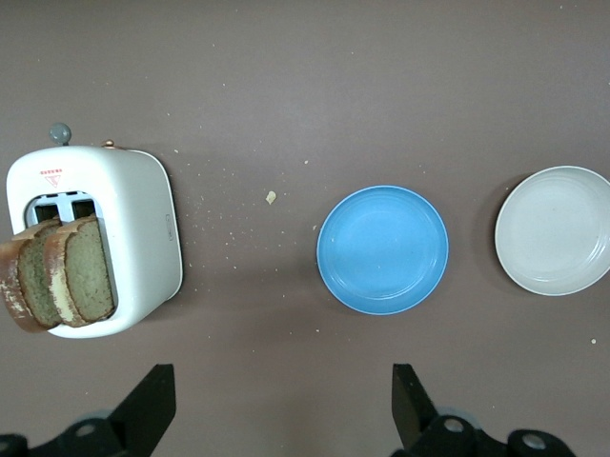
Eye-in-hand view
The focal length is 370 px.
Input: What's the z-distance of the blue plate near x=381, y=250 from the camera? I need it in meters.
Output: 0.571 meters
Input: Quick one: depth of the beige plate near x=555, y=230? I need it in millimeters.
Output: 567 millimeters
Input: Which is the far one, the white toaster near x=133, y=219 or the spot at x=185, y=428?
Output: The spot at x=185, y=428
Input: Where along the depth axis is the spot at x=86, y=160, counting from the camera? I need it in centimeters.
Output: 40.1 centimeters
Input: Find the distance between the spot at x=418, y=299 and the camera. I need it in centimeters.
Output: 56.8 centimeters
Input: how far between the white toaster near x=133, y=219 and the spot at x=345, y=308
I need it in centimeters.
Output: 33.8 centimeters
